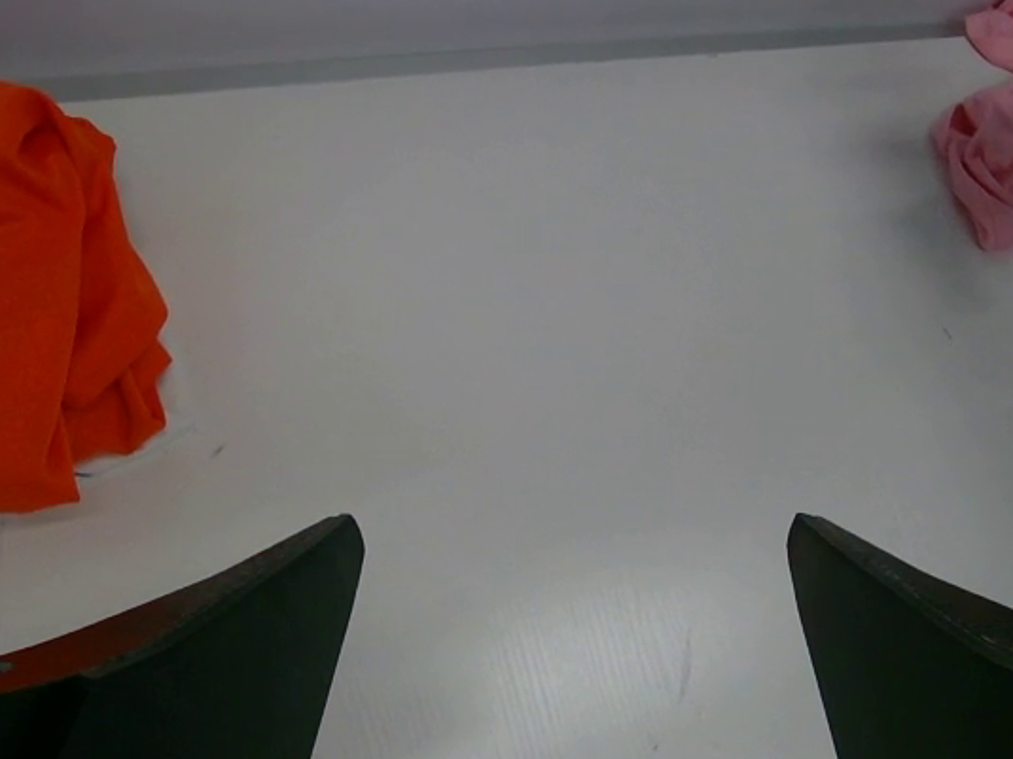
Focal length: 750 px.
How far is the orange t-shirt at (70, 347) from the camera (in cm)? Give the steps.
Actual size ≈ 19.3 cm
Endpoints: (70, 116), (70, 502)
Size in pixels = 502 - 116 = 386 px
Distance from the camera = focal length * actual size / size in pixels = 750 * 19.3 / 386 = 37.5 cm
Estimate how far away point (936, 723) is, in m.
0.090
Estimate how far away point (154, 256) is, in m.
0.462
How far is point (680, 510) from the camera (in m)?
0.499
